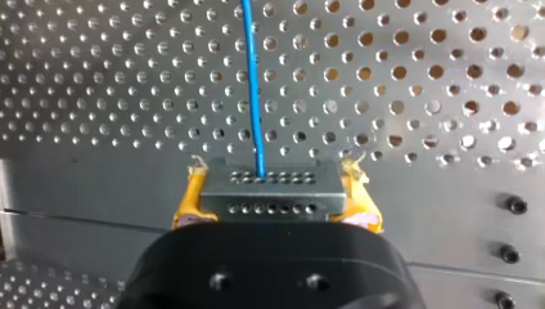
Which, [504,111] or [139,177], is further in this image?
[139,177]

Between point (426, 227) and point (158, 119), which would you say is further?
point (158, 119)

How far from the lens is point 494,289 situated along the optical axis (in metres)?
0.235

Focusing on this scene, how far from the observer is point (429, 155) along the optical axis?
233 mm

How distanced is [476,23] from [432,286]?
0.159 metres

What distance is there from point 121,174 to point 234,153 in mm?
103

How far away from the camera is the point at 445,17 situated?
0.217 m

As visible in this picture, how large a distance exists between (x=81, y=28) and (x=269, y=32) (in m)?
0.153

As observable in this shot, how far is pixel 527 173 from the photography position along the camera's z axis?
0.218m

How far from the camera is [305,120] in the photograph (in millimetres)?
255

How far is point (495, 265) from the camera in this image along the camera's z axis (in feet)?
0.764

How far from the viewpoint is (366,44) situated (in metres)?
0.235

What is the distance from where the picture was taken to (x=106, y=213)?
1.074 ft

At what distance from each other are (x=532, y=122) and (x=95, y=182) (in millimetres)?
314

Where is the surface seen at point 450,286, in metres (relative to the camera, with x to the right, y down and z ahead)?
(0.111, 0.076, 0.244)

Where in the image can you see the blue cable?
[252,83]

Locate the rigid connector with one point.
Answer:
(270,193)

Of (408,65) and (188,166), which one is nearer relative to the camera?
(408,65)

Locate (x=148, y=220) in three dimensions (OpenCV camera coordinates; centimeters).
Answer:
(-10.2, 4.5, 31.4)
